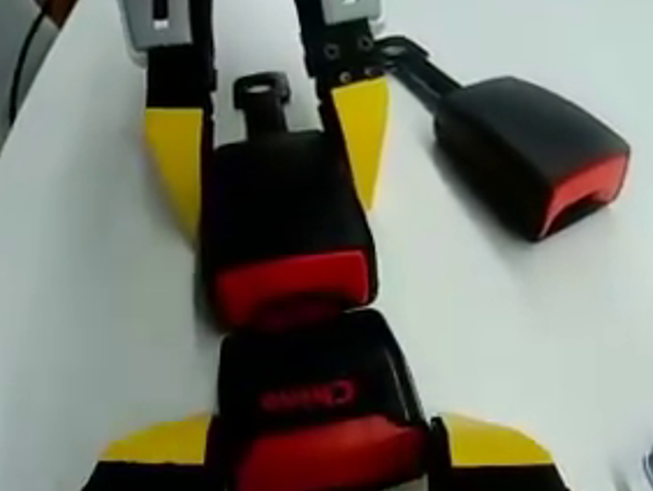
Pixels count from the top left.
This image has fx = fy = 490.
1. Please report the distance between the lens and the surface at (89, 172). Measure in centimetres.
Roughly 22.1 cm.
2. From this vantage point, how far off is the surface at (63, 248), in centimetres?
Roughly 18.8 cm.
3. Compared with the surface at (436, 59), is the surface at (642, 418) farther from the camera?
No.
